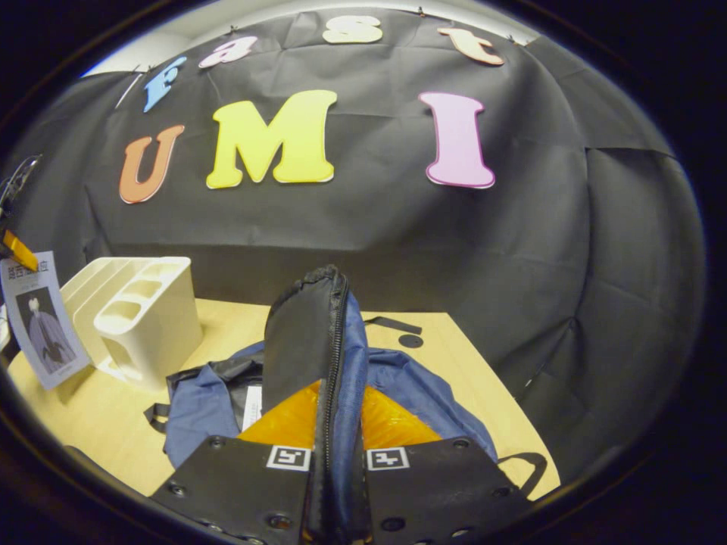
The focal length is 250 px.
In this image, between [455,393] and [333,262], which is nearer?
[455,393]

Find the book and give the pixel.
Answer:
(42,322)

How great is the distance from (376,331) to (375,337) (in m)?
0.029

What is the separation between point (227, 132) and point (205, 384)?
698 mm

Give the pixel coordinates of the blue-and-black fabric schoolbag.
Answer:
[317,333]

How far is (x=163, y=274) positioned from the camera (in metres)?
0.368

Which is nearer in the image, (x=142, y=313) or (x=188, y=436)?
(x=188, y=436)

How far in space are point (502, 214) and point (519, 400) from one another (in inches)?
28.15

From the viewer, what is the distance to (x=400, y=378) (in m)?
0.336

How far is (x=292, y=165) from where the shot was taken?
53.8cm

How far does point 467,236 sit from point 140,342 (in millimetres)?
684

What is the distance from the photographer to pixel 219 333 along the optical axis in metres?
0.467

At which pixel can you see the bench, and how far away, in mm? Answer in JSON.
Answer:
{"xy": [462, 362], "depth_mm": 444}

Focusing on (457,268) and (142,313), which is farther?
(457,268)

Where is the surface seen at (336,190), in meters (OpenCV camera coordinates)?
(-0.057, -0.218, 0.549)

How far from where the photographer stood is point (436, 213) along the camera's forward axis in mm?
547

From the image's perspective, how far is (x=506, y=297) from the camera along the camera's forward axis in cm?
59.7

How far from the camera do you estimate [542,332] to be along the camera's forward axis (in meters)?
0.593

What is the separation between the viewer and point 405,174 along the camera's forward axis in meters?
0.524

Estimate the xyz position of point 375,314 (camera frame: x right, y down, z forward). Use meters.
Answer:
(0.032, 0.122, 0.640)
